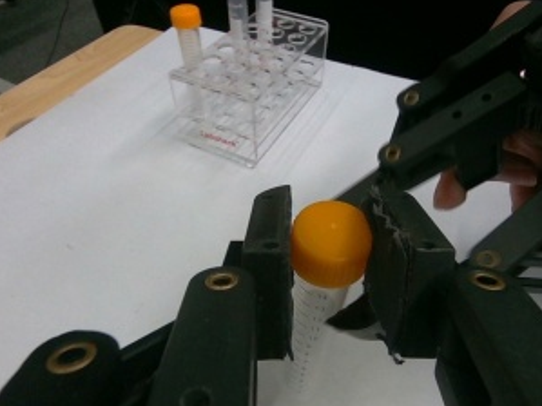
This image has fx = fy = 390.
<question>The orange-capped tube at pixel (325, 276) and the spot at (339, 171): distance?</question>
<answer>Around 27.8 cm.</answer>
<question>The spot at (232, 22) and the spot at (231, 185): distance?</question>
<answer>Around 15.1 cm.</answer>
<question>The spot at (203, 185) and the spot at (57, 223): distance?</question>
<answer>Around 11.7 cm.</answer>
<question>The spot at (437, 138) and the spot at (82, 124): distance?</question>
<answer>Around 36.5 cm.</answer>
